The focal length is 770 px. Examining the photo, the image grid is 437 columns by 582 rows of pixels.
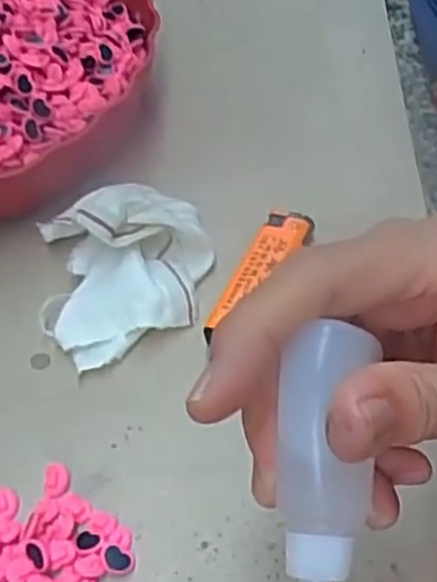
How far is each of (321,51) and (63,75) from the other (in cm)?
15.9

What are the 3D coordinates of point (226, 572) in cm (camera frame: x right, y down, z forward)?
(0.3, 10.2, 27.5)

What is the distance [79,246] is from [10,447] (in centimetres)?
10.1

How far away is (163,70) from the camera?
489 millimetres

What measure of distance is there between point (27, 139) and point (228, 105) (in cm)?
14.6

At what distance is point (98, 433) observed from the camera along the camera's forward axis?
0.320 m

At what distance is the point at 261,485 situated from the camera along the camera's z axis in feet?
0.640

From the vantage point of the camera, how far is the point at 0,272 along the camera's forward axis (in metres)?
0.390

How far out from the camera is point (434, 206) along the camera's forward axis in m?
0.385

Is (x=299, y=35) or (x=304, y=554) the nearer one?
(x=304, y=554)

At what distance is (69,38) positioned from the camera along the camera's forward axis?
0.437 m

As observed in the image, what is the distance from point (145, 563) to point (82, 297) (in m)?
0.126

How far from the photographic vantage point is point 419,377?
184 millimetres

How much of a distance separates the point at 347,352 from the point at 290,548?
0.163ft

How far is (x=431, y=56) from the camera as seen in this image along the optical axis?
0.912 metres

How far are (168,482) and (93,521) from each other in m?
0.031

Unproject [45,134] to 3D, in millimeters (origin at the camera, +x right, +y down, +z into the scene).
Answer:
(-83, -76, 397)

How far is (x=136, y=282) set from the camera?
0.349 m

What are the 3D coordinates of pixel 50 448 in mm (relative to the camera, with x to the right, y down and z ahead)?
(-67, 64, 318)
